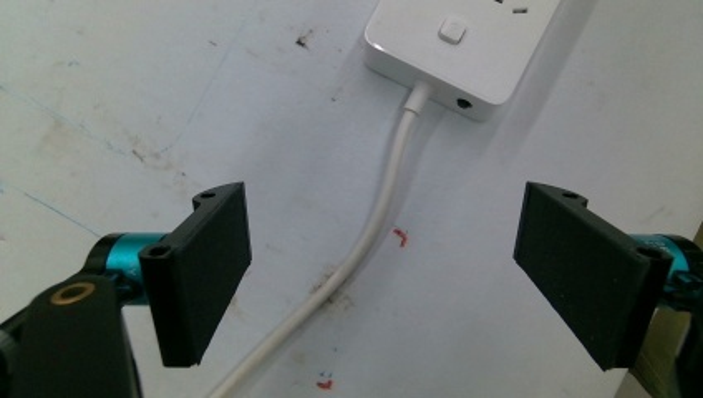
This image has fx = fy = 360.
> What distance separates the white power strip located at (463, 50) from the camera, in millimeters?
Around 190 mm.
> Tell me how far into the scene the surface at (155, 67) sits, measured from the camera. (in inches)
It's roughly 9.1 in from the lens.
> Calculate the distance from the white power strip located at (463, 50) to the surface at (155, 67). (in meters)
~0.192 m
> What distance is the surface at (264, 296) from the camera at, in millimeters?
The depth is 215 mm.
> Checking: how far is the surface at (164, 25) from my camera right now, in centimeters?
Estimated at 23.4 cm.
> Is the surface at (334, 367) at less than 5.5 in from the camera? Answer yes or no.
No.
